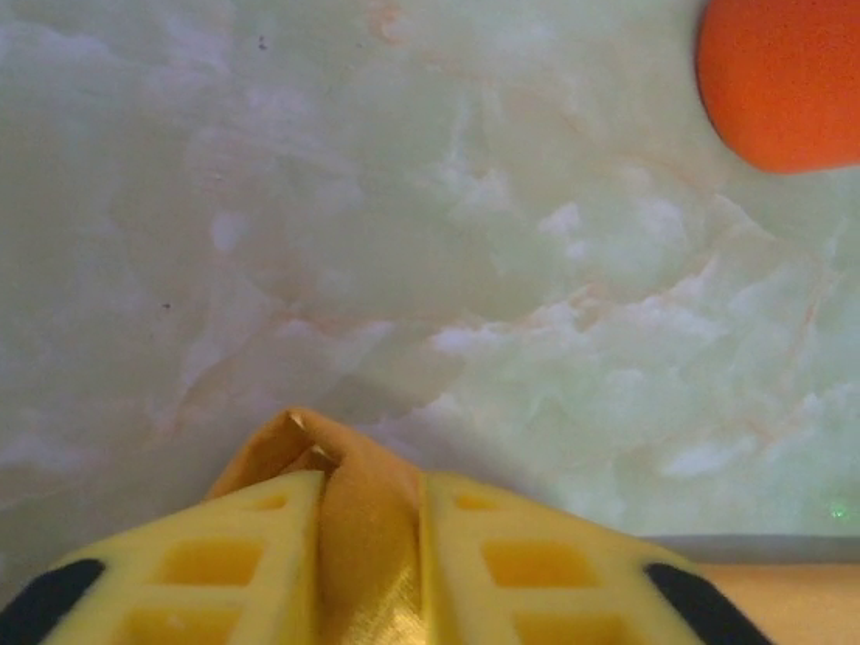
**If horizontal pixel positions are counted from the image's left edge, is the orange cylinder located at (778, 38)'s value larger or smaller than the gripper's?**
Larger.

**After the wrist spins the camera 180 degrees about its viewing axis, where does the orange cylinder located at (778, 38) appear, left or right?**
Left.

